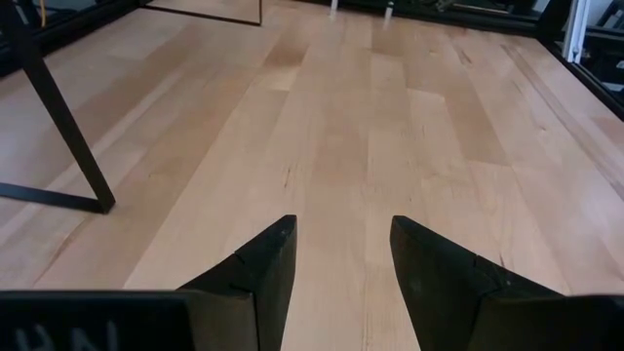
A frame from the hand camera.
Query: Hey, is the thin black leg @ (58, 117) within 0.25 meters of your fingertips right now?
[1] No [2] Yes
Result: 2
